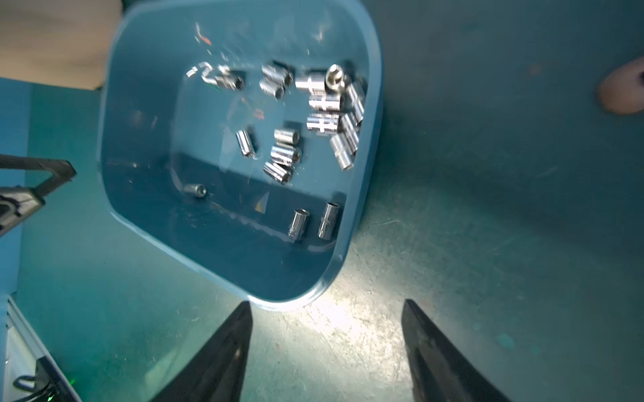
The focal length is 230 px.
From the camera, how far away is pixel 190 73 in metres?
0.246

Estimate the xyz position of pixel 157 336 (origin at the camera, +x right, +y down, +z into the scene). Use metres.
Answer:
(-0.198, 0.160, 0.274)

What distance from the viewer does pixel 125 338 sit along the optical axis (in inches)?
12.03

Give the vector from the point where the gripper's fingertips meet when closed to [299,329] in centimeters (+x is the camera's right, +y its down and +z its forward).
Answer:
(-2.3, 5.7, 9.8)

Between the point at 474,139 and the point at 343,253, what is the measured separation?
108 millimetres

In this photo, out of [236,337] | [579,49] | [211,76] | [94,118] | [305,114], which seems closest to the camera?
[236,337]

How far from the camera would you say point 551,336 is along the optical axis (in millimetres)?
126

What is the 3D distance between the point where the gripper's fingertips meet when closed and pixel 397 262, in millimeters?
82

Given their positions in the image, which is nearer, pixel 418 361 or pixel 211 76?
pixel 418 361

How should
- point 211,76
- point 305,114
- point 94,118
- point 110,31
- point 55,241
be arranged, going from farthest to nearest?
point 55,241
point 94,118
point 110,31
point 211,76
point 305,114

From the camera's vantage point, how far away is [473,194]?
0.461 feet

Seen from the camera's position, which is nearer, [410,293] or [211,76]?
[410,293]

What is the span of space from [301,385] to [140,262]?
24.5 cm

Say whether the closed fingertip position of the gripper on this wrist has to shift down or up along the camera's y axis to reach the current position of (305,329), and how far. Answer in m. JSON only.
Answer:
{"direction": "down", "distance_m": 0.055}

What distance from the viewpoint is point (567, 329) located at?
0.123 metres

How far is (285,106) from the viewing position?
0.198 m

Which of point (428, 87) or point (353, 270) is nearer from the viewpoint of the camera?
point (428, 87)

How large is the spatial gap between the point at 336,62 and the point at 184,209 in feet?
0.622

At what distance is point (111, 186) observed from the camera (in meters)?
0.203

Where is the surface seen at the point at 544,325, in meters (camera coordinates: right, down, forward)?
(0.126, 0.069, 0.127)

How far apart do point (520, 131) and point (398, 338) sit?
0.478 feet

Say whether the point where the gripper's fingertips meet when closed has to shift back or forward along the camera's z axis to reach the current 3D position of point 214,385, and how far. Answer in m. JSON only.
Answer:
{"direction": "back", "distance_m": 0.022}

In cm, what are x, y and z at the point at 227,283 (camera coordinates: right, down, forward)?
(-5.7, 5.1, 13.8)

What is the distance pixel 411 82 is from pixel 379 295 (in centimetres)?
14.3

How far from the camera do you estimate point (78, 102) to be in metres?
0.357

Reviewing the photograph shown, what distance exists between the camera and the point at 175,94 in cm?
24.7

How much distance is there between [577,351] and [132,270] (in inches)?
16.69
